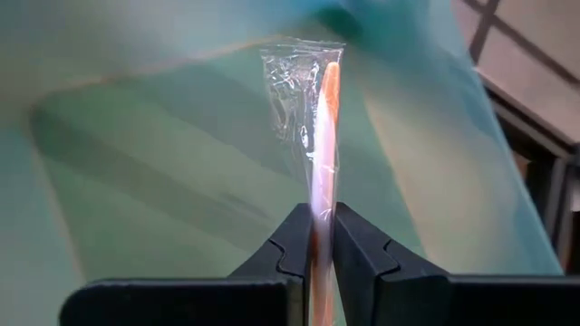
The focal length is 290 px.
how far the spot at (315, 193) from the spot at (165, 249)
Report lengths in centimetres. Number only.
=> 8.0
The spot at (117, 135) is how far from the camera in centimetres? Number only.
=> 13.8
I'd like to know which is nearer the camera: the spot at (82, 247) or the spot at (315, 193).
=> spot at (315, 193)
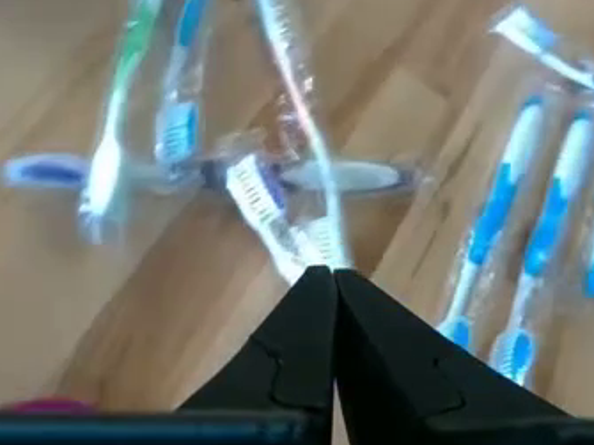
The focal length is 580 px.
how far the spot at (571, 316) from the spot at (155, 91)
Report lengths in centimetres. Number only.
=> 23.0
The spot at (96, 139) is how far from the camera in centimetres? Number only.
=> 24.7
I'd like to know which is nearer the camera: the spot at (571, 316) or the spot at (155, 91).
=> spot at (155, 91)
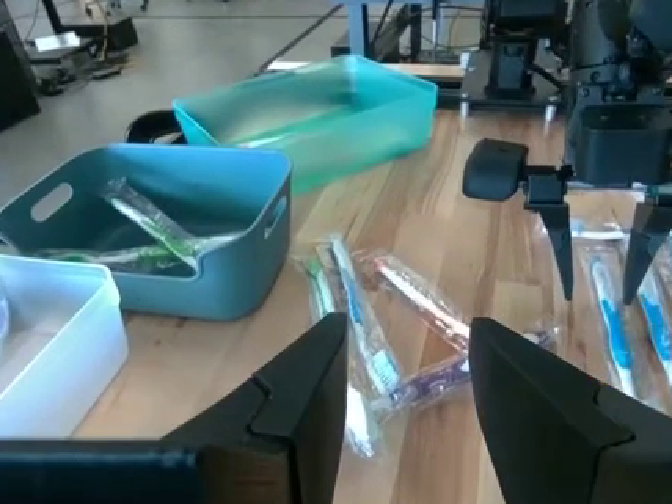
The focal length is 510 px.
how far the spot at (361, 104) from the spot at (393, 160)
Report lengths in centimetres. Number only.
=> 15.8
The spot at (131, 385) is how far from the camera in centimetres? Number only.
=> 34.4
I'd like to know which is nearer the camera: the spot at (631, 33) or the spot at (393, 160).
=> spot at (631, 33)
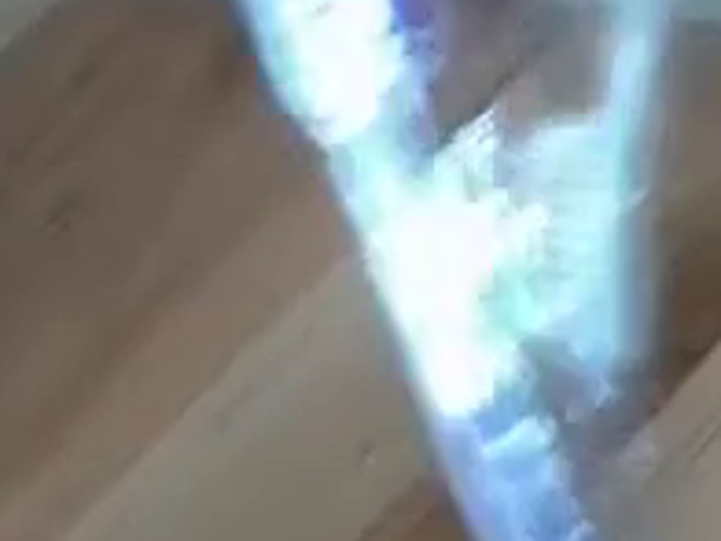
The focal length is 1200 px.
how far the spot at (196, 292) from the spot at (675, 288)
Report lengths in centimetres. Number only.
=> 6.0
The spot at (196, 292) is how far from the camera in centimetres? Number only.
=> 14.7
